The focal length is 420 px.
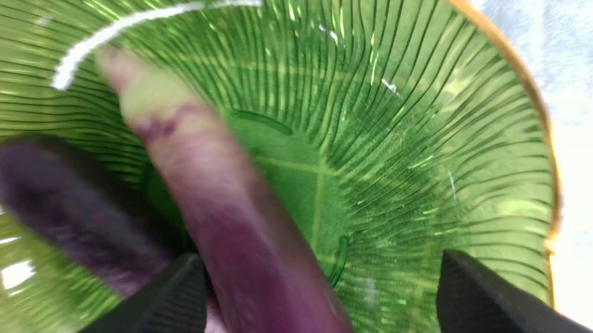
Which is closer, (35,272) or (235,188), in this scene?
(235,188)

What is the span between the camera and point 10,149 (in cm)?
16.1

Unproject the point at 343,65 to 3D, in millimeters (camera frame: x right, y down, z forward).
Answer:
(14, -40, 155)

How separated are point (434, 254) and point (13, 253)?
18.6 centimetres

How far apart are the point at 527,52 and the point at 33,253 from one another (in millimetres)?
227

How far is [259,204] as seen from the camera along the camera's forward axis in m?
0.143

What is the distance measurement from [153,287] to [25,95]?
124 mm

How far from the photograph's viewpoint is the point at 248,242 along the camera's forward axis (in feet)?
0.450

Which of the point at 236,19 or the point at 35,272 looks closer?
the point at 236,19

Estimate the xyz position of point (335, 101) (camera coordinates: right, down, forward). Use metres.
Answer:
(0.011, -0.028, 0.161)

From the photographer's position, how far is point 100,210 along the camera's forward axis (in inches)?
6.31

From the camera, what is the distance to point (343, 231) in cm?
17.4

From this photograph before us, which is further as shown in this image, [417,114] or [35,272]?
[35,272]

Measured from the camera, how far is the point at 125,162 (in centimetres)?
19.1

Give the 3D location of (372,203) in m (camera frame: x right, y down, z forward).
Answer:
(0.027, 0.012, 0.168)

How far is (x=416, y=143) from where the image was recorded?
153 mm

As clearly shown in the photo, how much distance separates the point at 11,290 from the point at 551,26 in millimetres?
250

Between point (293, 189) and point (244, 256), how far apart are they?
0.150 feet

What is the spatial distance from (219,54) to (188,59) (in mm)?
13

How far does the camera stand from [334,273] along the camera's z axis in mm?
179

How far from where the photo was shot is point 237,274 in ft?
0.450
